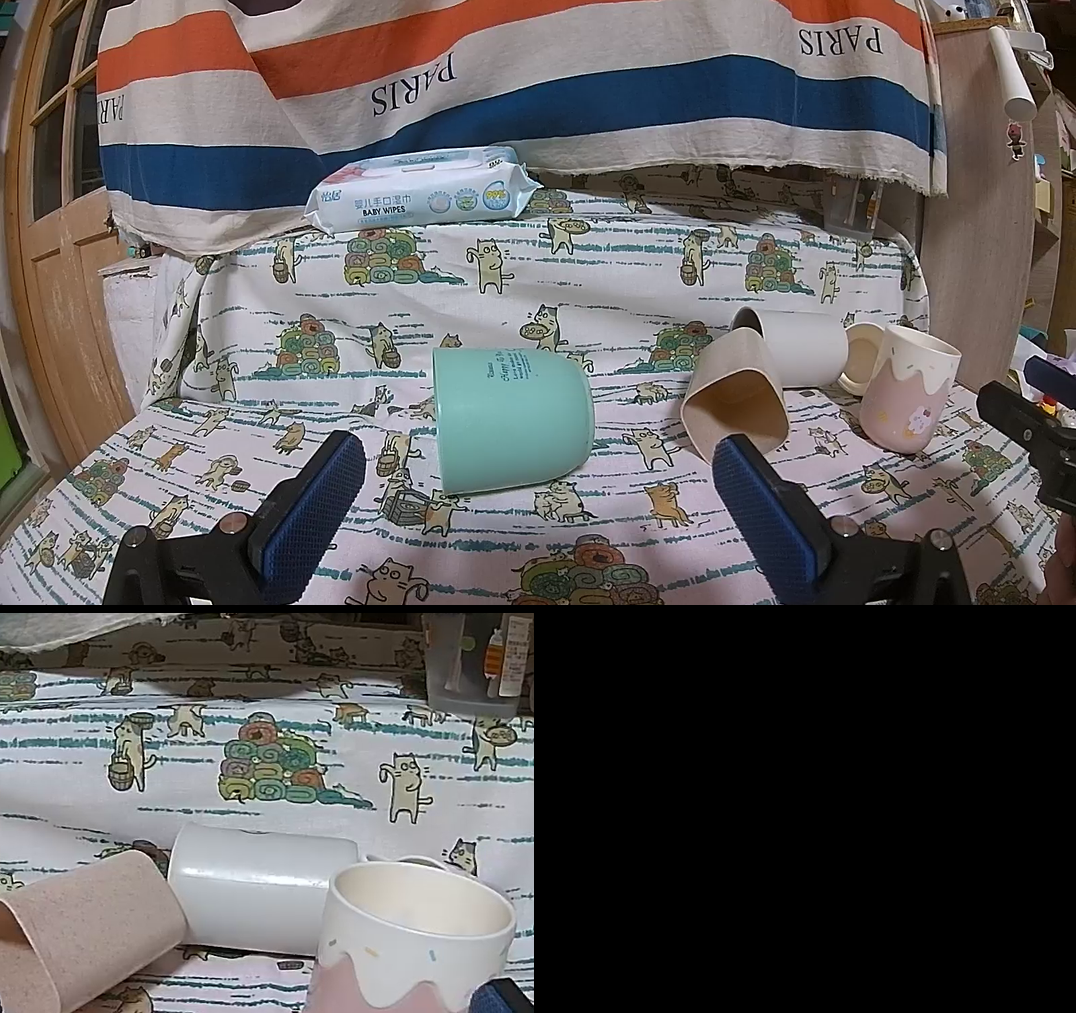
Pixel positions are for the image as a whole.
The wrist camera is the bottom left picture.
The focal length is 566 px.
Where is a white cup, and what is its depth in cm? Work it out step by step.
Location: (258, 884)
Endpoints: (256, 951), (268, 832)
Apparent size = sqrt((268 - 256)^2 + (951 - 832)^2) = 120 px
True size: about 7.3 cm
Depth = focal length * true size / apparent size = 566 * 7.3 / 120 = 34.4 cm
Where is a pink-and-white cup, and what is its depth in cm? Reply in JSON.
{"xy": [407, 988], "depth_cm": 19.7}
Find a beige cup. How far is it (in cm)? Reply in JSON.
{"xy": [74, 942], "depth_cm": 25.9}
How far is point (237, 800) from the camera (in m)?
0.40
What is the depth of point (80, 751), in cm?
39.5
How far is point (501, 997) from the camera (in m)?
0.10
